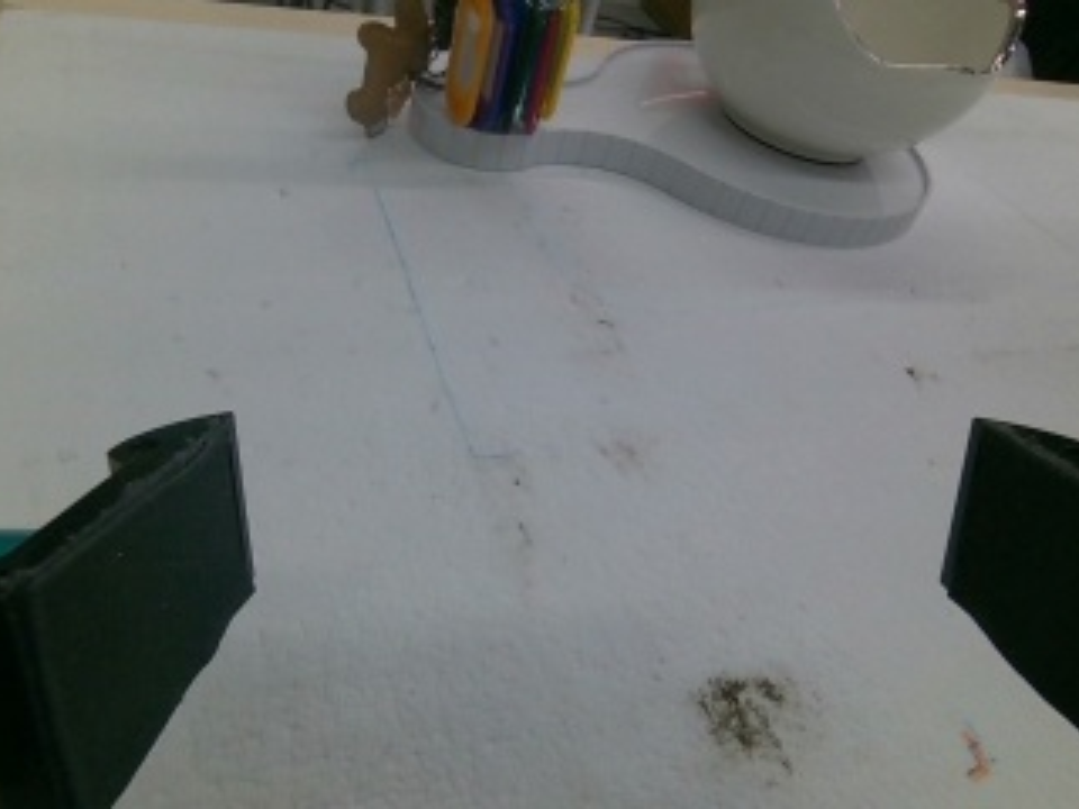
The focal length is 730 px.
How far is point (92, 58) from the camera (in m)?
0.290
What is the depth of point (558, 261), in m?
0.262
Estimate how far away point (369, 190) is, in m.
0.267
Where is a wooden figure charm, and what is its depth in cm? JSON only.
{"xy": [396, 45], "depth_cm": 27.5}
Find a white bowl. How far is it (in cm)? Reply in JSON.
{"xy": [841, 75], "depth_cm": 28.3}
